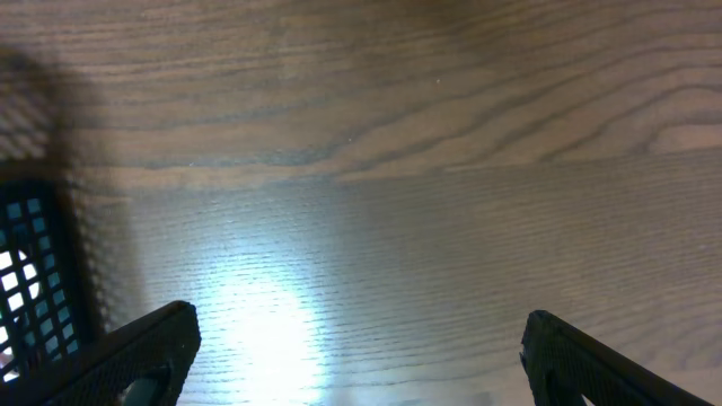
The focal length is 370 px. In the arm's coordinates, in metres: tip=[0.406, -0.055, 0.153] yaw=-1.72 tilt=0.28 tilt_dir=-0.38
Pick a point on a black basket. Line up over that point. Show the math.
Black basket: pixel (46, 328)
Going straight down, the gripper lands at: (342, 214)
Offset right in the picture: about -0.182 m
Offset up in the picture: about -0.064 m
Picture right, in the arm's axes = (cos(yaw), sin(yaw)) = (cos(-1.72), sin(-1.72)) = (-0.149, -0.989)
Picture up, in the arm's axes = (-sin(yaw), cos(yaw)) = (0.989, -0.149)
Move = offset right * picture right + offset up * picture up = -0.182 * (-0.149, -0.989) + (-0.064) * (0.989, -0.149) = (-0.036, 0.190) m
Target = tip + move = (0.406, -0.055) + (-0.036, 0.190) = (0.370, 0.135) m
Distance to move = sqrt((-0.036)^2 + 0.190^2) = 0.193 m
Lined up before moving (within 0.02 m)? 0.193 >= 0.02, so no
